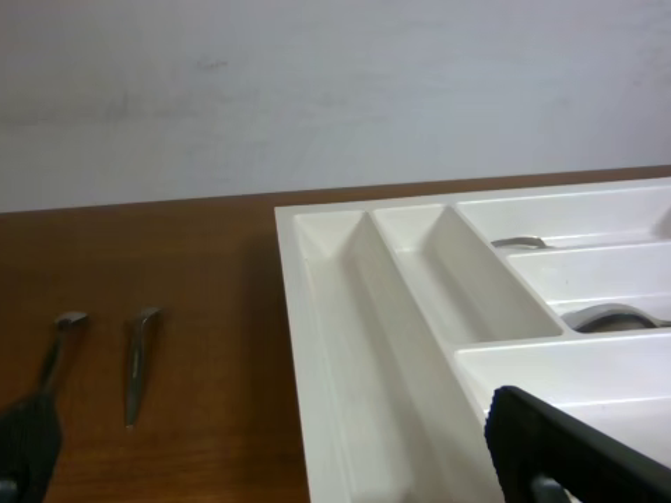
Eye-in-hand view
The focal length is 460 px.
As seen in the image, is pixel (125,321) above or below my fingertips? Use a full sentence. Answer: Pixel (125,321) appears above the fingertips in the image.
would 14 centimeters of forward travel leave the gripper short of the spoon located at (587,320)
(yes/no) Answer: Yes.
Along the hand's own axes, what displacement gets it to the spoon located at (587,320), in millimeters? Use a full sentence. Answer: Go 247 millimeters to the right, 134 millimeters down and 228 millimeters forward.
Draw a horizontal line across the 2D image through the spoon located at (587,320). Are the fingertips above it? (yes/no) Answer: No.
